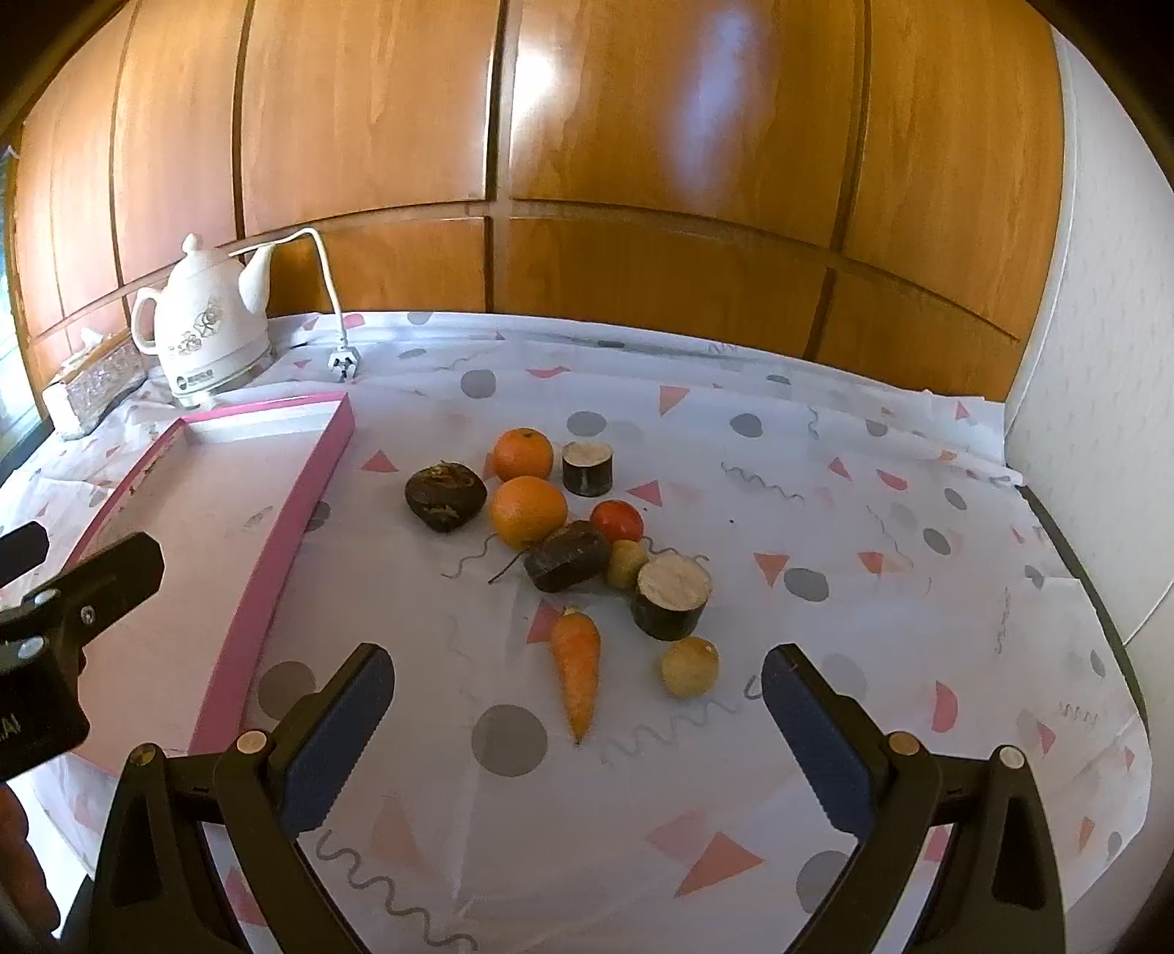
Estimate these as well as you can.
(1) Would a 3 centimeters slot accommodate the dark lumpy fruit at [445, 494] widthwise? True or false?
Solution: False
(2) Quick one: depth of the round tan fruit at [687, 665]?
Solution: Roughly 17.7 centimeters
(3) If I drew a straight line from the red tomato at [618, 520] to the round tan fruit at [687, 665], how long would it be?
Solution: Roughly 9.3 centimeters
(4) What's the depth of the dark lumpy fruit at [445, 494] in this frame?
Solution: Roughly 24.4 centimeters
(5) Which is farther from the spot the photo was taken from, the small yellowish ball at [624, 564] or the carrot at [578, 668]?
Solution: The small yellowish ball
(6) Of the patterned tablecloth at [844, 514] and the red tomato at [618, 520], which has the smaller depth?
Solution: The red tomato
